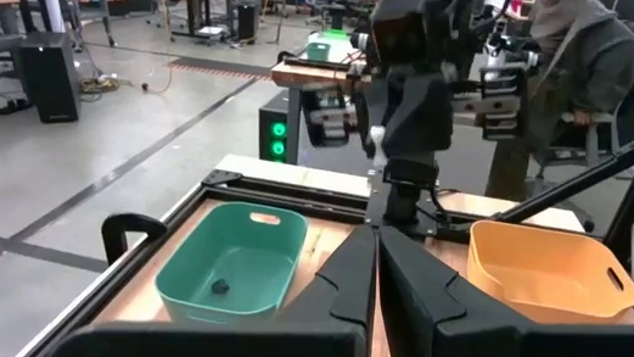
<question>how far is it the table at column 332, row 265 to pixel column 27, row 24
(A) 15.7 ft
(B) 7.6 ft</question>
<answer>(A)</answer>
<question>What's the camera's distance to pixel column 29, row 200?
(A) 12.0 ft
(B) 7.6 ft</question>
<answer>(B)</answer>
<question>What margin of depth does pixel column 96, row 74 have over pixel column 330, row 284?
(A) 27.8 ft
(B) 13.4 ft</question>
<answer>(B)</answer>
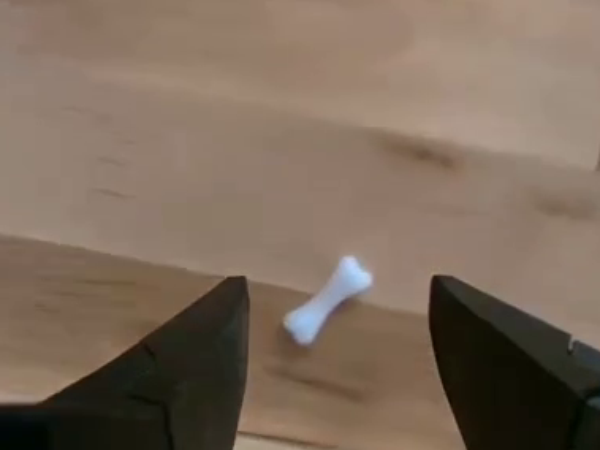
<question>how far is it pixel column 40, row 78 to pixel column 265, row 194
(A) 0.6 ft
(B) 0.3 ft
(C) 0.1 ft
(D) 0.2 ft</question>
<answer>(D)</answer>
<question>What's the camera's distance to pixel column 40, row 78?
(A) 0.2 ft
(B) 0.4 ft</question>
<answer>(B)</answer>
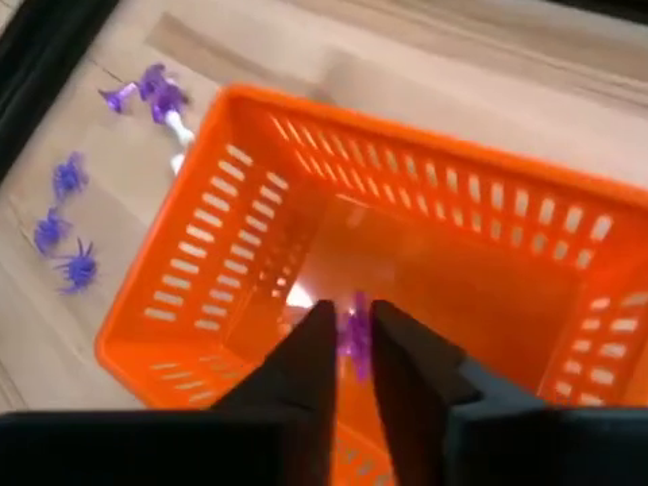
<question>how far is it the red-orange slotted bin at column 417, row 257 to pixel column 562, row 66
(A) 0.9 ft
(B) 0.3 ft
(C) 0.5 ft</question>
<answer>(B)</answer>
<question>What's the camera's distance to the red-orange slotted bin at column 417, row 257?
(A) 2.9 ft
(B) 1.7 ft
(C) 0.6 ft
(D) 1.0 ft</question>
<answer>(C)</answer>
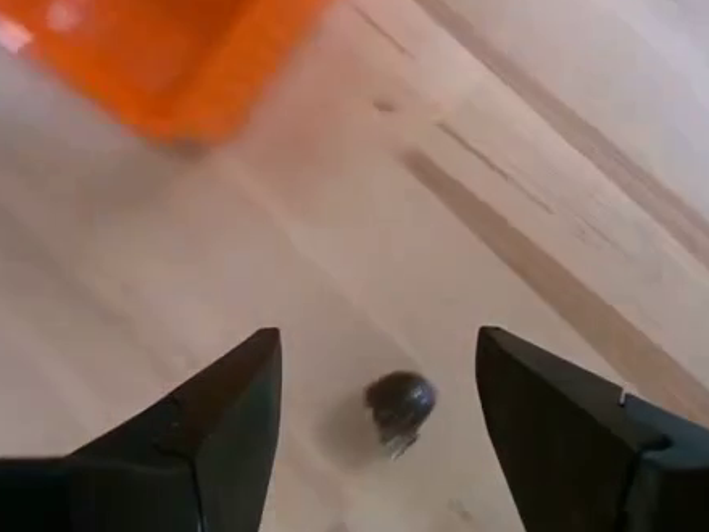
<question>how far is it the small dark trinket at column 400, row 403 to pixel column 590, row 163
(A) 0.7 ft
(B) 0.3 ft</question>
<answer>(B)</answer>
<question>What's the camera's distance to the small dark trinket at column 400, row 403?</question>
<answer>0.5 ft</answer>
